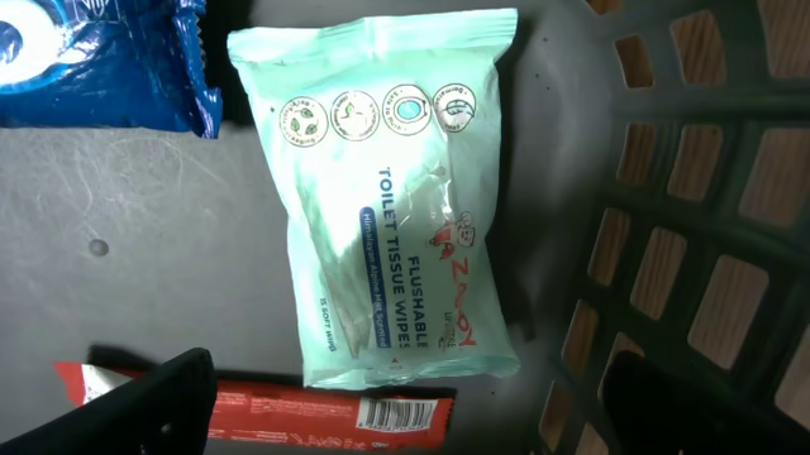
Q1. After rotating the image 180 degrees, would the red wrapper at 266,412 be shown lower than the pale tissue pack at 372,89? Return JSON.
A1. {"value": "no"}

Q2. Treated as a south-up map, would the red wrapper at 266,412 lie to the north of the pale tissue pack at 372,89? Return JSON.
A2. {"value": "yes"}

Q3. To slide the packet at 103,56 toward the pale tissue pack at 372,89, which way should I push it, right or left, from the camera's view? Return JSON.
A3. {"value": "right"}

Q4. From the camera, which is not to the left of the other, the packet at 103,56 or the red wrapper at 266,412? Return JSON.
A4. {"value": "the red wrapper"}

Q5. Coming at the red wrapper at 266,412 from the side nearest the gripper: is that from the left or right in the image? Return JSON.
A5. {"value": "right"}

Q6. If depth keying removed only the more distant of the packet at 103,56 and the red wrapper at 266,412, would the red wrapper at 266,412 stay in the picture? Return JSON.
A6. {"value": "no"}

